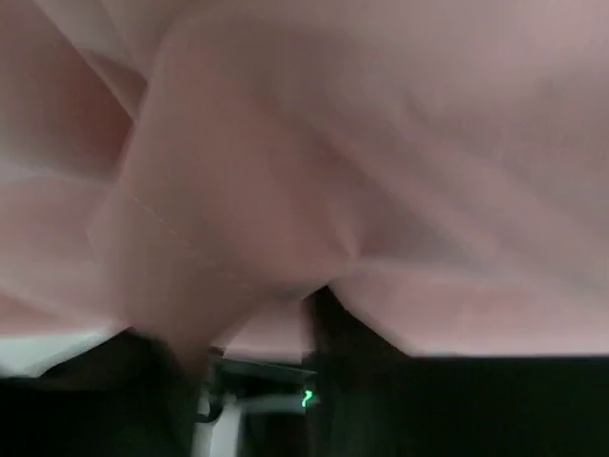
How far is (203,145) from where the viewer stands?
0.103m

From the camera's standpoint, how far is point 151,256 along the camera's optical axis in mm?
120

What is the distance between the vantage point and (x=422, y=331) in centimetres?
14.8

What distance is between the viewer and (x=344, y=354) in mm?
83

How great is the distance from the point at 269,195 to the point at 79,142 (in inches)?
1.72

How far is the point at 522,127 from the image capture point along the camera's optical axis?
3.93 inches

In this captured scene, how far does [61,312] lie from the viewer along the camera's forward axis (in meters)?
0.149

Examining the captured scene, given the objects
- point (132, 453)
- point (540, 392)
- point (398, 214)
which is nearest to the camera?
point (540, 392)

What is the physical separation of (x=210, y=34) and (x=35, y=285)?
9.4 cm

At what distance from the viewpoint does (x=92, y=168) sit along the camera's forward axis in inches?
4.36

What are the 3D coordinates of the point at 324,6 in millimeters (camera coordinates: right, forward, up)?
(3, 84, 38)

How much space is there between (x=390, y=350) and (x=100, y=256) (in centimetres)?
8.3

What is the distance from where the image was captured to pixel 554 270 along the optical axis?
0.128 m

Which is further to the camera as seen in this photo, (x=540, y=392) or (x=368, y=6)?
(x=368, y=6)

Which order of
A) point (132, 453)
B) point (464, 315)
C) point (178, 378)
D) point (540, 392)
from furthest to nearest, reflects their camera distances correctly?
1. point (464, 315)
2. point (178, 378)
3. point (132, 453)
4. point (540, 392)

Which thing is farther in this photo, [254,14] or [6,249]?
[6,249]

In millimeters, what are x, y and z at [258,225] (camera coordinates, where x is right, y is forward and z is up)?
(-11, 116, 1)

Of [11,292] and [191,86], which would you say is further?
[11,292]

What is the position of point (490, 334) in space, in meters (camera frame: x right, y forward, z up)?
(0.054, 0.147, -0.031)

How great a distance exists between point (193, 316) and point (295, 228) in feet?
0.104

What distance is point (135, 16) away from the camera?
0.295ft

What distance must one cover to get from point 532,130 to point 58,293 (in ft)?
0.430
